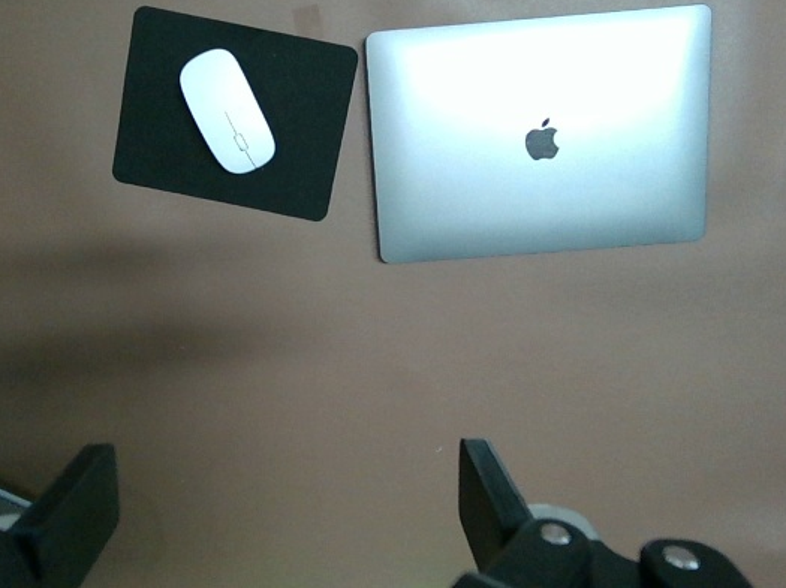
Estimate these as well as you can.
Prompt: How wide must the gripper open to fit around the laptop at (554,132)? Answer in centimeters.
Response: Approximately 20.8 cm.

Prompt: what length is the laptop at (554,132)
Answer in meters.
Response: It's 0.300 m long.

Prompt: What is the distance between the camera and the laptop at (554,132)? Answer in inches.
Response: Its depth is about 20.5 in.

